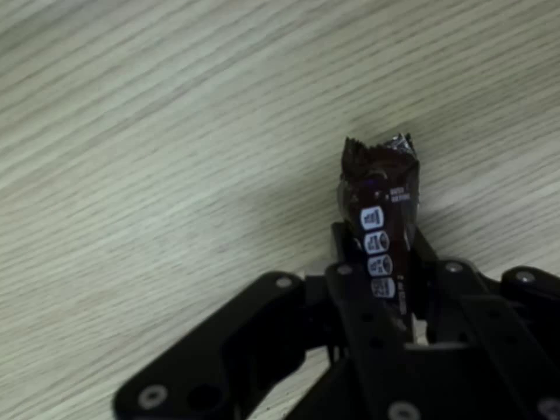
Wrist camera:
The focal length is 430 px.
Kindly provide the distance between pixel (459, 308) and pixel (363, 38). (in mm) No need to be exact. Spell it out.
One hundred eight millimetres
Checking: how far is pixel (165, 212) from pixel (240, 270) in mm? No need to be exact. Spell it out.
Forty millimetres
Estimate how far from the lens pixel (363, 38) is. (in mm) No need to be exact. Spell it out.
One hundred sixty millimetres
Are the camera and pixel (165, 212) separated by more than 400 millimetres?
No
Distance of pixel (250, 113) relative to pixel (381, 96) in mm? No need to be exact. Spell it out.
Fifty-two millimetres
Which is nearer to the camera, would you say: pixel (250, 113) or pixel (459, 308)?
Pixel (459, 308)
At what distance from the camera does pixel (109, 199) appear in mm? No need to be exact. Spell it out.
One hundred eighty-one millimetres
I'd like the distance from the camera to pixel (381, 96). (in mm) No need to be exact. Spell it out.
One hundred sixty-five millimetres
